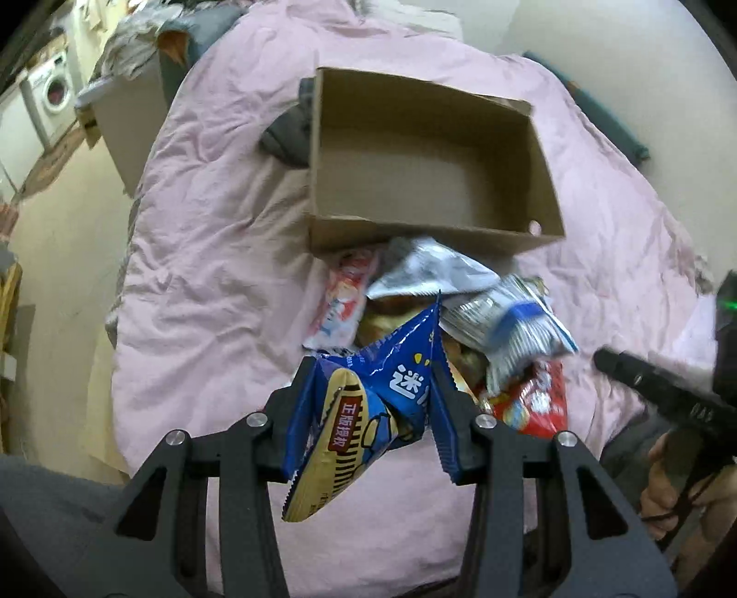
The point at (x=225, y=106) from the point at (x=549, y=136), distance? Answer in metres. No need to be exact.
0.78
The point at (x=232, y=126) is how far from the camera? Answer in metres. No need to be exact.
0.35
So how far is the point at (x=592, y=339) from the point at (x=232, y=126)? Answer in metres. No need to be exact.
0.62
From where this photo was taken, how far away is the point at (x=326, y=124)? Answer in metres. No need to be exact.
0.32
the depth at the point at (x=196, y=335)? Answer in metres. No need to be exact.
0.22
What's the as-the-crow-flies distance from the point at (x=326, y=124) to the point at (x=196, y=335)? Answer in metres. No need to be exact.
0.29
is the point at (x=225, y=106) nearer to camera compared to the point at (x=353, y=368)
no
